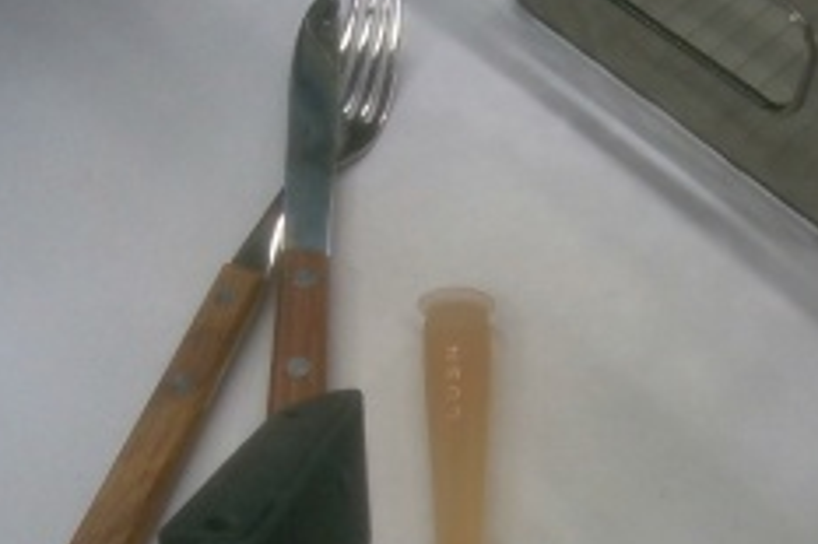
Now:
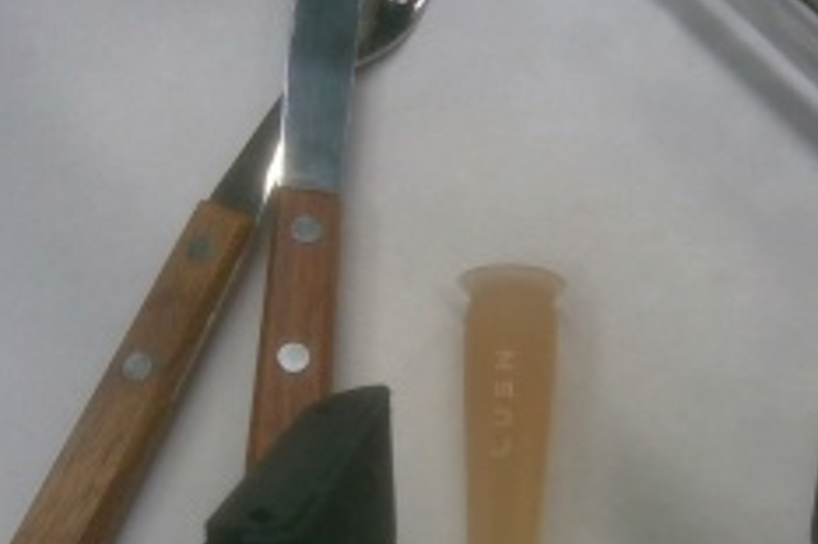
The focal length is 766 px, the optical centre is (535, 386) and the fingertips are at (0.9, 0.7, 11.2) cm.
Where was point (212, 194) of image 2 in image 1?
[233, 259]
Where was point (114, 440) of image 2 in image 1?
[163, 436]
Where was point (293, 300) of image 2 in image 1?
[295, 327]
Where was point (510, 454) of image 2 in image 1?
[461, 417]
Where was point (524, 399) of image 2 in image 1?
[469, 382]
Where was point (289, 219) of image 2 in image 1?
[291, 272]
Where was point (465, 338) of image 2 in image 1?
[423, 347]
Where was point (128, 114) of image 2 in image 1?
[164, 210]
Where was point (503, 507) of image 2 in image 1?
[456, 456]
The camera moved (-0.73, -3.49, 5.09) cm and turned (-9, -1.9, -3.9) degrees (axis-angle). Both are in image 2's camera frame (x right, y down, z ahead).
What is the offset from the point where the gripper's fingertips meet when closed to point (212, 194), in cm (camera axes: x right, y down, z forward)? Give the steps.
In image 1: (233, 259)
Lens distortion: small
With the camera's turn undone = (233, 259) rotated by (9, 1.9, 3.9) degrees = (264, 113)
Disparity in y = 113 - 194 = -81 px
Pixels from centre = 113 - 386 = -273 px
Depth = (focal length · move down - pixels from centre · move ahead) / disparity = (766 · (-3.49) - (-273) · 5.09) / (-81) = (-2673.34 - (-1389.57)) / (-81) = -1283.77 / (-81) = 15.8 cm
Right of the camera = (x - centre x) · depth / focal length = (212 - 535) · 15.8 / 766 = -6.7 cm
Down from the camera = (y - centre y) · depth / focal length = (194 - 386) · 15.8 / 766 = -4.0 cm
Offset = (right, down, depth) - fingertips = (-6.7, -4.0, 15.8) - (0.9, 0.7, 11.2) = (-7.6, -4.7, 4.6) cm
If I closed now, would that point be between the fingertips? no
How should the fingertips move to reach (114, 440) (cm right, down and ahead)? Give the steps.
In image 1: (163, 436)
Lens distortion: small
With the camera's turn undone = (163, 436) rotated by (9, 1.9, 3.9) degrees = (194, 291)
Disparity in y = 291 - 440 = -149 px
Pixels from centre = 291 - 386 = -95 px
Depth = (focal length · move down - pixels from centre · move ahead) / disparity = (766 · (-3.49) - (-95) · 5.09) / (-149) = (-2673.34 - (-483.55)) / (-149) = -2189.79 / (-149) = 14.7 cm
Right of the camera = (x - centre x) · depth / focal length = (114 - 535) · 14.7 / 766 = -8.1 cm
Down from the camera = (y - centre y) · depth / focal length = (440 - 386) · 14.7 / 766 = 1.0 cm
Offset = (right, down, depth) - fingertips = (-8.1, 1.0, 14.7) - (0.9, 0.7, 11.2) = (-9.0, 0.3, 3.5) cm
If I closed now, would that point be between the fingertips? no
